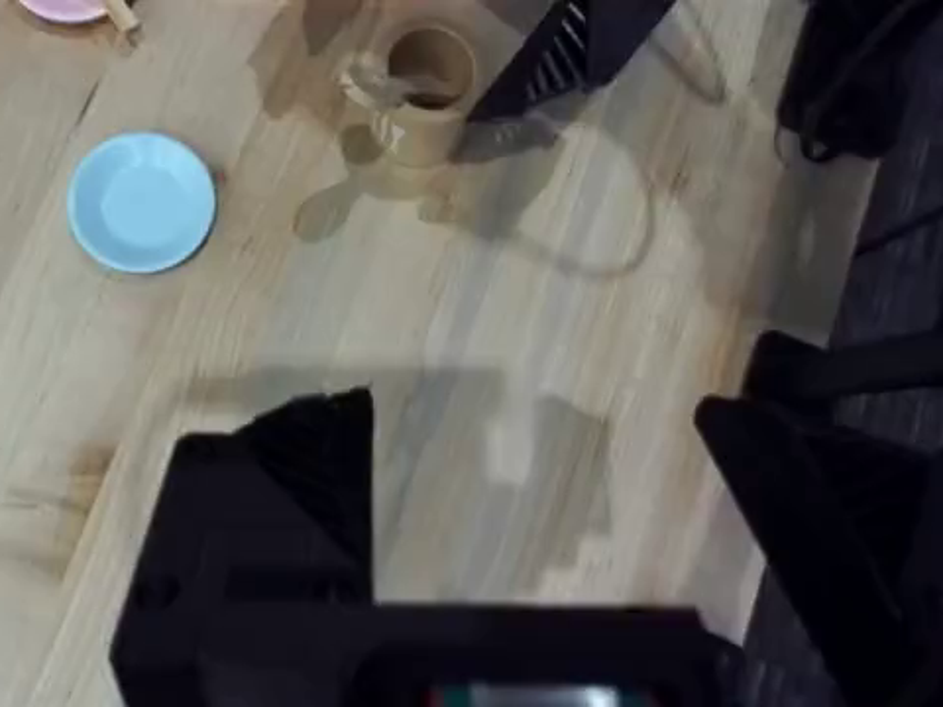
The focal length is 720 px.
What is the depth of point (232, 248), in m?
0.402
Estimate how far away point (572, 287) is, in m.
0.413
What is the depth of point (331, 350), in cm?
39.9
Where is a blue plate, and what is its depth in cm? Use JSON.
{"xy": [142, 187], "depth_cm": 39.8}
